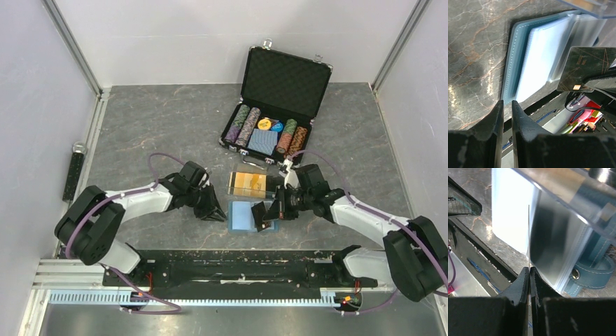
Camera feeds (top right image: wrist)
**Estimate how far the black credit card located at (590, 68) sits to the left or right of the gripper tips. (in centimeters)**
right by 10.6 cm

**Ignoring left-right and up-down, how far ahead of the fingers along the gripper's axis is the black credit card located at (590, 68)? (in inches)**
2.3 in

